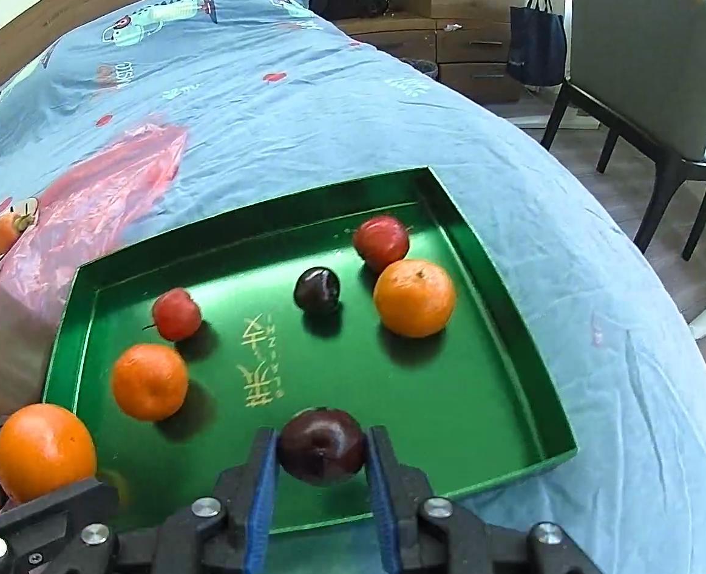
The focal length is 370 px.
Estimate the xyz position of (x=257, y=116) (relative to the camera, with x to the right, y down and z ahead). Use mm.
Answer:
(-116, -221, 433)

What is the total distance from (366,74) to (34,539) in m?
0.629

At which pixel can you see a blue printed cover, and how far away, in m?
(223, 78), 0.596 m

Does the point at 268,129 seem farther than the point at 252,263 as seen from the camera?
Yes

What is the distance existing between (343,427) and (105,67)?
1.176 meters

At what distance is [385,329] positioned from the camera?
218 mm

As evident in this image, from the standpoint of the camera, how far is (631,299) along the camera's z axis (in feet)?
0.680

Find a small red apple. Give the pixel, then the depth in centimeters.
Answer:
(175, 313), 21.1 centimeters

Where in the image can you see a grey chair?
(641, 54)

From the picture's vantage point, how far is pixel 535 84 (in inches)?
47.73

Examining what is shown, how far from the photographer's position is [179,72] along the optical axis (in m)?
0.699

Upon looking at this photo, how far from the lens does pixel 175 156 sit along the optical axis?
38.5cm

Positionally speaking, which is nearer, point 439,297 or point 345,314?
point 439,297

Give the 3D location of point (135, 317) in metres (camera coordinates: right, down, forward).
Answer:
(-0.164, 0.019, 0.248)

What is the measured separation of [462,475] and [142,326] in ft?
0.766

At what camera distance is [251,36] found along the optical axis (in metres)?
0.835

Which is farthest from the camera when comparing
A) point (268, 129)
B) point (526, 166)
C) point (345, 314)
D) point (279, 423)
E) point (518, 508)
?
point (268, 129)

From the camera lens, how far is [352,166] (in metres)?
0.324

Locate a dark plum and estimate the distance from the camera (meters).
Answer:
(323, 446), 0.099 meters

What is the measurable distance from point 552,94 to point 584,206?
1890 mm

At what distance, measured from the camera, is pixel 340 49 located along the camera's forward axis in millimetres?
665
